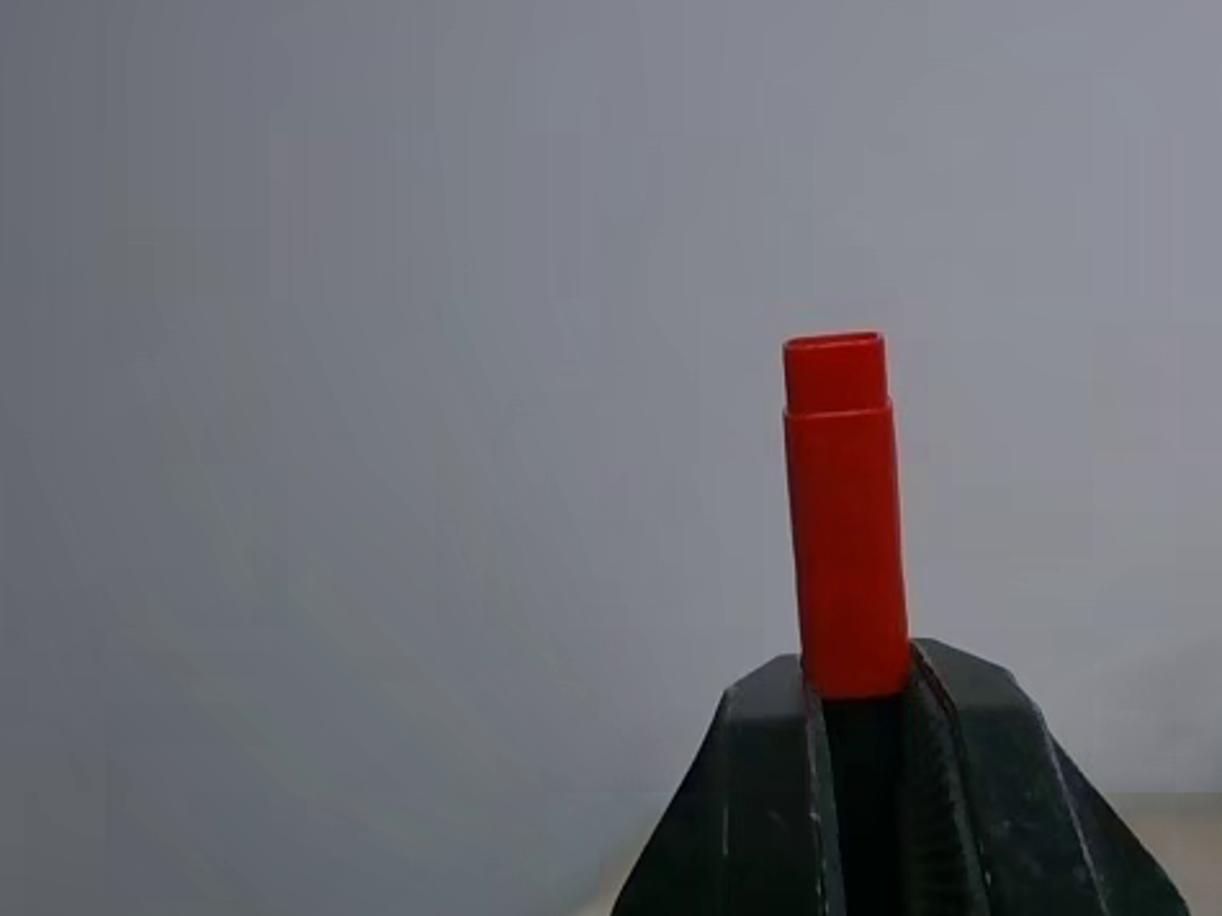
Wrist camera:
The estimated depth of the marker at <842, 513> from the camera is 88 millimeters.
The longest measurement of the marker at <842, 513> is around 32 millimeters.
